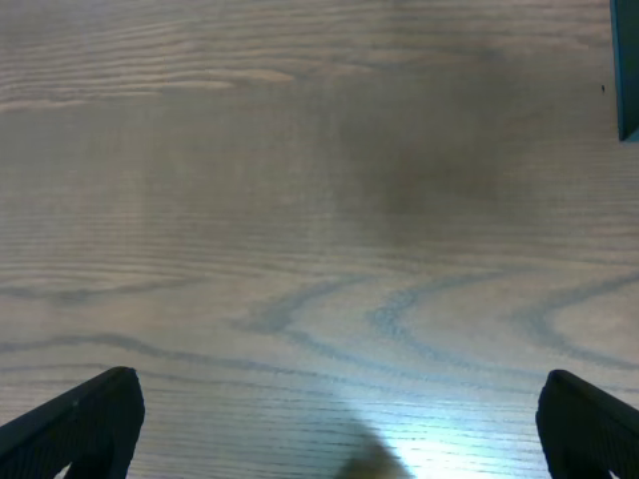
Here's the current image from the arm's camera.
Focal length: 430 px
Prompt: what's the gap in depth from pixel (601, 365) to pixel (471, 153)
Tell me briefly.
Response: Pixel (471, 153) is farther by 4.7cm.

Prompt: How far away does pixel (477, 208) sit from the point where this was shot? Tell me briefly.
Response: Its depth is about 33.8cm.

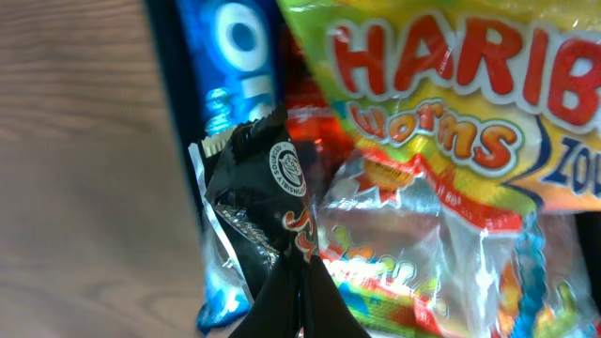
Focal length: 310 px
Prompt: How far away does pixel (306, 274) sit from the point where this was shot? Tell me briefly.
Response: Its depth is about 8.2cm.

